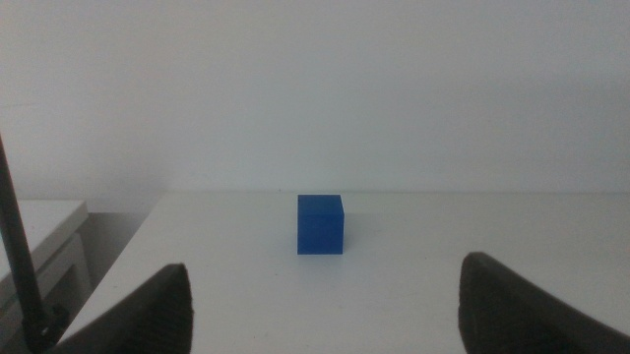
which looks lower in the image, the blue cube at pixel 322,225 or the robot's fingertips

the robot's fingertips

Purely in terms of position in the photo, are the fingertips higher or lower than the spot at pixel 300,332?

higher

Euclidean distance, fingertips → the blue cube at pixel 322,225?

361 mm

